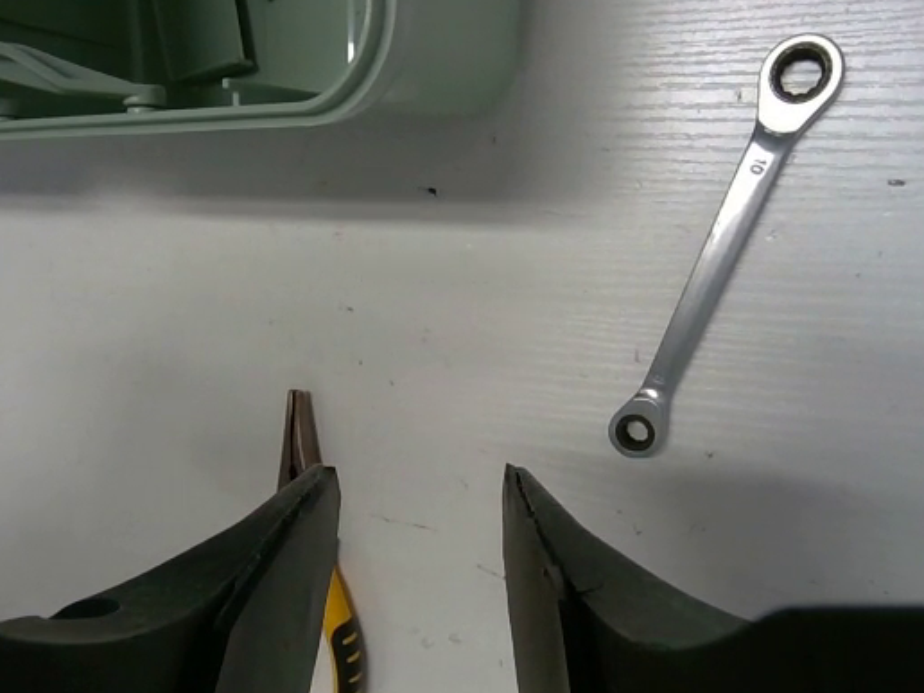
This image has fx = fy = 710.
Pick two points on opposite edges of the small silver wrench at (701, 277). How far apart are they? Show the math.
Actual size ≈ 13.7 cm
Opposite edges: (617, 447), (821, 37)
Size in pixels = √((821 - 617)² + (447 - 37)²) = 458 px
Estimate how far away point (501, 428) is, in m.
0.274
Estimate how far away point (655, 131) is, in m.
0.225
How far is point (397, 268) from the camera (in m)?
0.280
